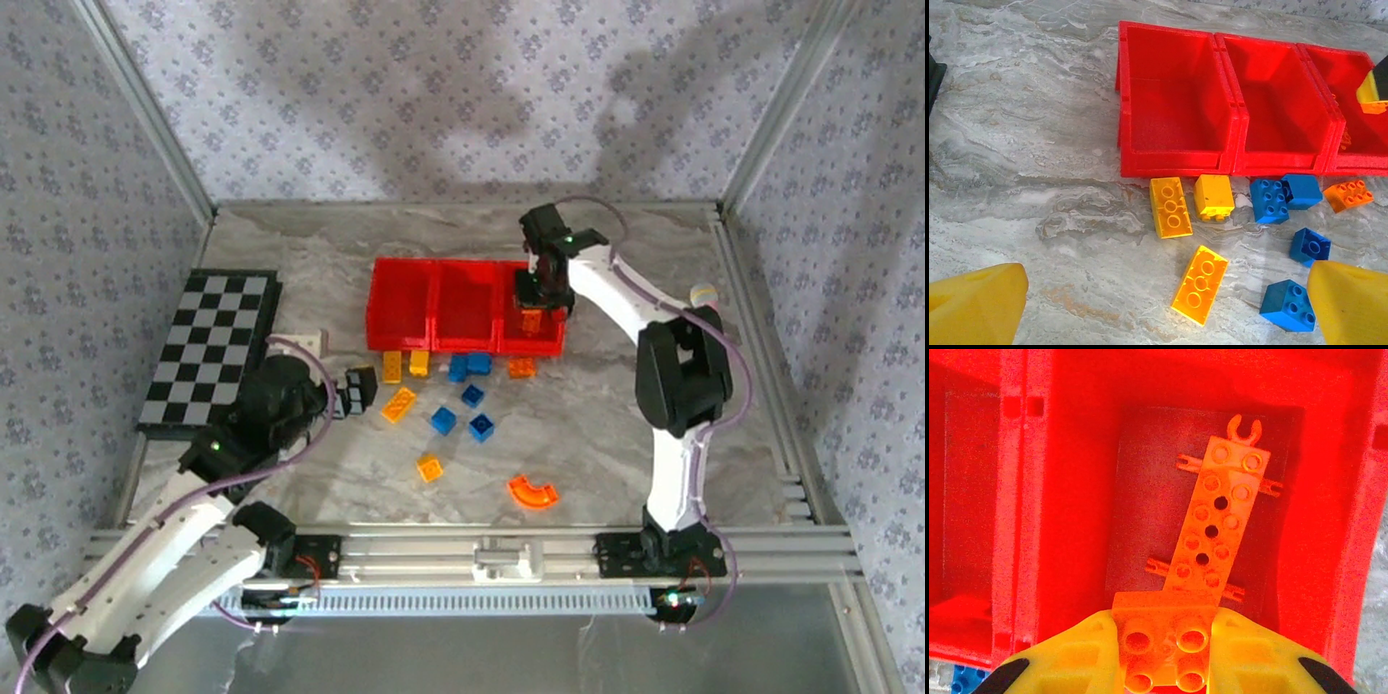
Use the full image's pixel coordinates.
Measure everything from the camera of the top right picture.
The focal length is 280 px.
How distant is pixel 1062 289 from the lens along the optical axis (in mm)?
249

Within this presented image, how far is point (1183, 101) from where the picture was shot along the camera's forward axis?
0.388 meters

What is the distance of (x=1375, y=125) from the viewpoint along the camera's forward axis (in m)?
0.384

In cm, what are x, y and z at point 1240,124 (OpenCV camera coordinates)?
(8.1, -4.9, 28.9)

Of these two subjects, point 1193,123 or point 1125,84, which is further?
point 1193,123

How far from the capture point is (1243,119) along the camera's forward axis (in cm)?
28.7

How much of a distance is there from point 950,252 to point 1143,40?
299 millimetres

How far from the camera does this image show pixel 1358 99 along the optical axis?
0.329 metres

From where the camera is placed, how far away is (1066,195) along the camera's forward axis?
0.959 feet

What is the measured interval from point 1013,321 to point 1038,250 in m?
0.189

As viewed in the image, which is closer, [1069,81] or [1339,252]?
[1339,252]

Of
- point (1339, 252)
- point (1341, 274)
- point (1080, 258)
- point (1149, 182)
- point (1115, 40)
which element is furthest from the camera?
point (1115, 40)

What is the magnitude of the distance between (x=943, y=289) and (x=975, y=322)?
0.040 feet

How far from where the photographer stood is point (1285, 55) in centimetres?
38.3

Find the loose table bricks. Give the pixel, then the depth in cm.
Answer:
(1200, 284), 25.7 cm

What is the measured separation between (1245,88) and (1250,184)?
16.4cm

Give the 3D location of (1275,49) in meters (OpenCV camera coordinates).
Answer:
(0.152, -0.166, 0.374)

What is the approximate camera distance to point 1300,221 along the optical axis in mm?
335
